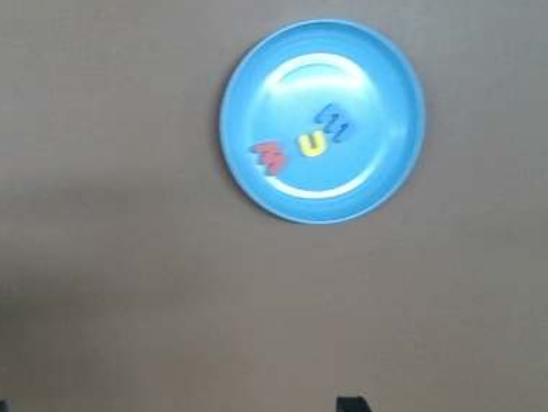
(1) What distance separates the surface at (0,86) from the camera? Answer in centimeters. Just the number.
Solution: 52.6
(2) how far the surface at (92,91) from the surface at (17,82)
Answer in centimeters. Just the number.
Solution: 7.5
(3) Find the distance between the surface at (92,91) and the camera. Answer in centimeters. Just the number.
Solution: 53.8
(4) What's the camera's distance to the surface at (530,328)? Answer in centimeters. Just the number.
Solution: 64.2
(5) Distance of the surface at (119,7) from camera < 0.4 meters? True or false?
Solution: false
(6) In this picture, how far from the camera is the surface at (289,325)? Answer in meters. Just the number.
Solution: 0.608
